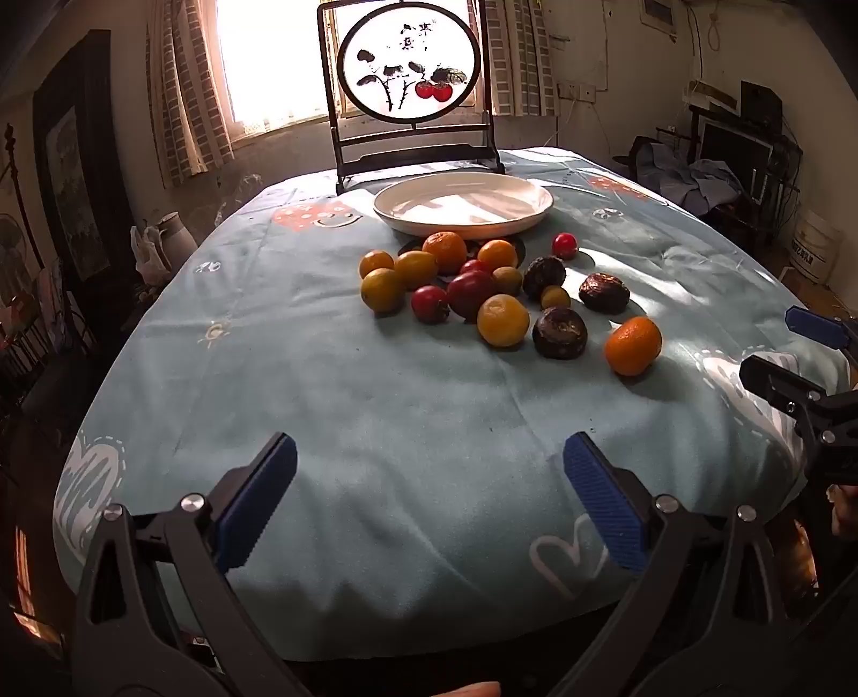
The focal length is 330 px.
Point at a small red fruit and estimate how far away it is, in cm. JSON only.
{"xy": [430, 306], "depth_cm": 26.5}
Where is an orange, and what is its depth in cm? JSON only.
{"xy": [633, 347], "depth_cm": 19.2}
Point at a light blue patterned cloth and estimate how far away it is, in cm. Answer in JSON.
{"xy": [430, 524], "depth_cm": 14.0}
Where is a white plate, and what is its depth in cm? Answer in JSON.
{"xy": [472, 204], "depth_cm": 47.7}
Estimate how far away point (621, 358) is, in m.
0.20
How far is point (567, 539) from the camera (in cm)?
12.5
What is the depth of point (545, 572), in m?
0.12
